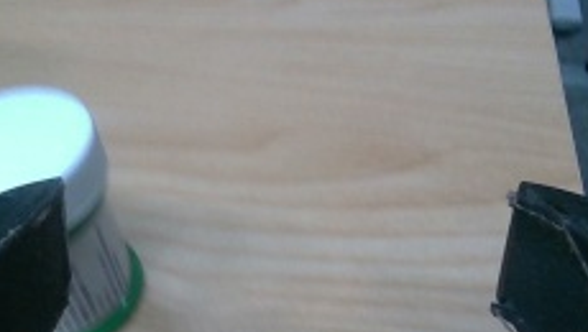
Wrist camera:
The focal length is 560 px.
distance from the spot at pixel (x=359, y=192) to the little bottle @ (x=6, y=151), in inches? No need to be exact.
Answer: 4
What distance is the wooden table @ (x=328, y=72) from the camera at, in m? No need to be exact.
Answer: 0.22
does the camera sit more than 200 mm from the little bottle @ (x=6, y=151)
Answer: No.
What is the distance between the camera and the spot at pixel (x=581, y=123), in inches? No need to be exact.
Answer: 46
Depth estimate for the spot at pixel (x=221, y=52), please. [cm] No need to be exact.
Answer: 24
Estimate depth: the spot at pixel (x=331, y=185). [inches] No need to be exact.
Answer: 7
